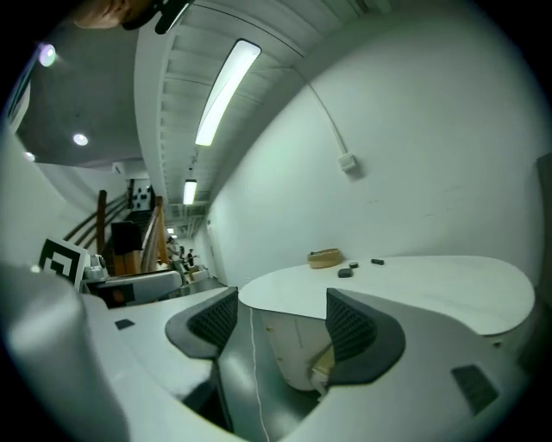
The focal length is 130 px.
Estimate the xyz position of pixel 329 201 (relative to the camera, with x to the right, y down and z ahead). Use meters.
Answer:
(0.352, -0.144, 0.834)

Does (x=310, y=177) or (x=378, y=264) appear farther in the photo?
(x=310, y=177)

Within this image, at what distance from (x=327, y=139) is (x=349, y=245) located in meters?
0.728

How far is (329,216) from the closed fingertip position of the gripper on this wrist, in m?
0.827

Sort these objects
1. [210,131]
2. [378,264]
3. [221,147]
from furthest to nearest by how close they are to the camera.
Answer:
[221,147] > [210,131] > [378,264]

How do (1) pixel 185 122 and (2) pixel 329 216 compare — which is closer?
(2) pixel 329 216

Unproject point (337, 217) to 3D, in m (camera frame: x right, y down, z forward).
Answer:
(0.395, -0.038, 0.799)

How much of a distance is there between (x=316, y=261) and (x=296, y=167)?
2.444ft

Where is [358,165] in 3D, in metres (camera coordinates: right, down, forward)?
(0.479, -0.339, 0.654)

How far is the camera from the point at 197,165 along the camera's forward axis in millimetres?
2206

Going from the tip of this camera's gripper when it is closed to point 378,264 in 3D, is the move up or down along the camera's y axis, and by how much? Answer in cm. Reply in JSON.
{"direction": "down", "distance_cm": 15.5}

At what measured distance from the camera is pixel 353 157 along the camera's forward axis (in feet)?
2.121

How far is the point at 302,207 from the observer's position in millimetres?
1020

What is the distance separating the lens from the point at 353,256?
73.5 centimetres

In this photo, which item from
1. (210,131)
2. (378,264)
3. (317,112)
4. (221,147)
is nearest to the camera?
(378,264)

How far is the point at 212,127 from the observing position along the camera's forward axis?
1.127m

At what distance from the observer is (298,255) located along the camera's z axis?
1.099 m

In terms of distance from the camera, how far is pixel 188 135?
4.756ft

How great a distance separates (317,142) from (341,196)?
1.422 feet

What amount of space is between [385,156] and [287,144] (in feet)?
2.604

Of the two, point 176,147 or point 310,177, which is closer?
point 310,177

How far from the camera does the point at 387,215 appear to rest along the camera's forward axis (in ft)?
1.860

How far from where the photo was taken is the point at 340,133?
2.286 feet

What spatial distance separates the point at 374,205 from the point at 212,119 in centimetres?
157.6

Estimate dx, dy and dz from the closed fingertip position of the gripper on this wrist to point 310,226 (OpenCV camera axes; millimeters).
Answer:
(268, -25, 868)

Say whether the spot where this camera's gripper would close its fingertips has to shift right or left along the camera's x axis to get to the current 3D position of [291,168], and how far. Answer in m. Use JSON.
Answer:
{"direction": "right", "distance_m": 0.136}

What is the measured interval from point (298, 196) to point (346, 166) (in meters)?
0.441
